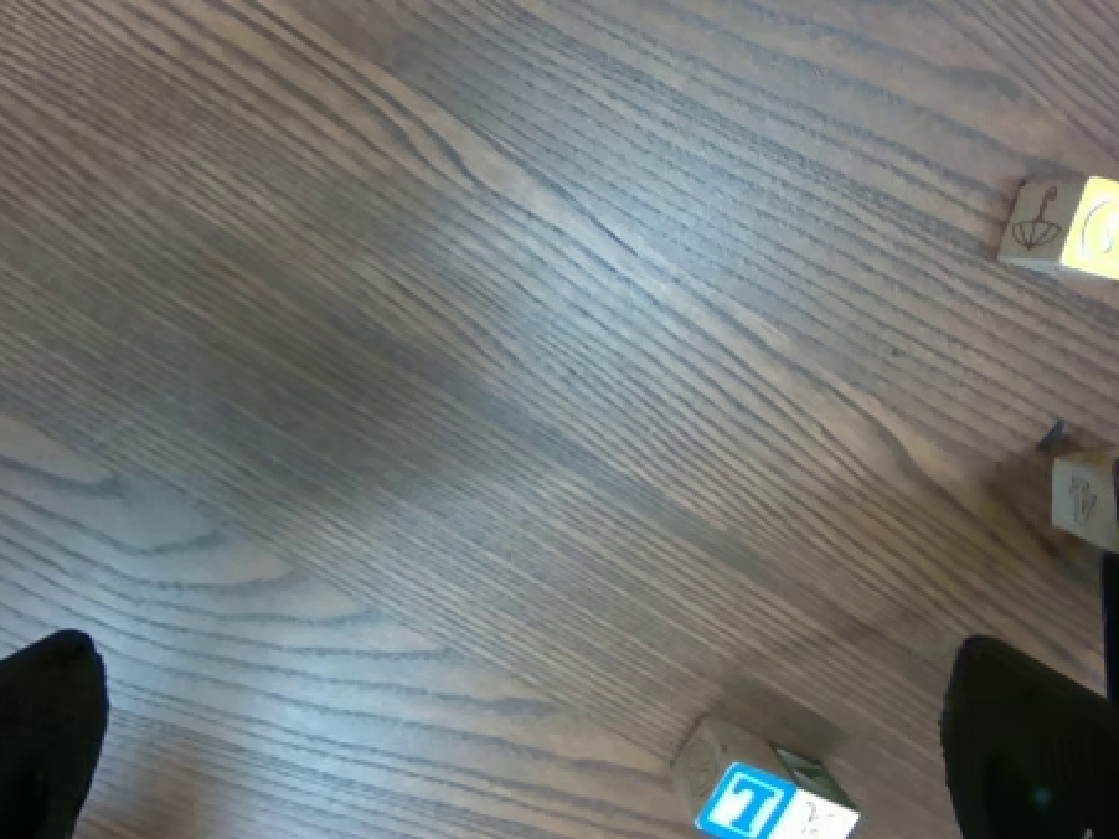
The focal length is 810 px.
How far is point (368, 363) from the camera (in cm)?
27.6
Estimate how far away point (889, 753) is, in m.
0.34
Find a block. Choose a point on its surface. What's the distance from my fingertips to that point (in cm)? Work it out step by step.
Where the fingertips would meet: at (507, 680), depth ≈ 9.5 cm
Block: at (1083, 219), depth ≈ 26.7 cm
Ahead = object depth − fingertip depth = 26.7 − 9.5 = 17.2 cm
Right of the fingertips ≈ 19.1 cm
Down from the fingertips ≈ -9.2 cm
Straight-line distance = √(ahead² + right² + down²) = √(17.2² + 19.1² + (-9.2)²) = 27.3 cm
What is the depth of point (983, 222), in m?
0.29
